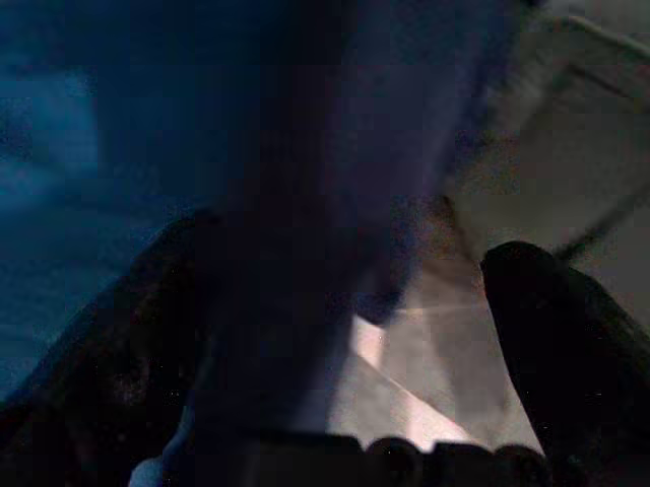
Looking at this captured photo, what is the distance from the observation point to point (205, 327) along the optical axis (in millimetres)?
90

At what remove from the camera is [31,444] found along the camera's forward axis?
0.169ft

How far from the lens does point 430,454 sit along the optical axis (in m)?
0.06

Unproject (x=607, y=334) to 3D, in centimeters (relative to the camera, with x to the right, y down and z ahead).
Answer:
(4.4, 1.5, 6.4)

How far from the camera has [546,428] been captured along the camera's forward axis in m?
0.07

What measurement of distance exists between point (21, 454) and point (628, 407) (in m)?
0.08

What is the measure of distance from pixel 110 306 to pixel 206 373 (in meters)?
0.03

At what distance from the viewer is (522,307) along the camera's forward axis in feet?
0.28

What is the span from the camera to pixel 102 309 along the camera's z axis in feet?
0.21

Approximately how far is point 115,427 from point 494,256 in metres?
0.08

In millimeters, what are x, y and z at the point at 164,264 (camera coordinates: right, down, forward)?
(-29, 5, 74)

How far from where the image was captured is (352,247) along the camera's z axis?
111 millimetres

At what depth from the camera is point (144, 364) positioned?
6.7 centimetres

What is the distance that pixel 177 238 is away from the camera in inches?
3.22

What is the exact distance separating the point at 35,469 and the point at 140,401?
16 millimetres

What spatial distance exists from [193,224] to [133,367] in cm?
3.3

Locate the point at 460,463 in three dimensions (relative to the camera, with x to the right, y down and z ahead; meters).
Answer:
(0.020, 0.033, 0.060)
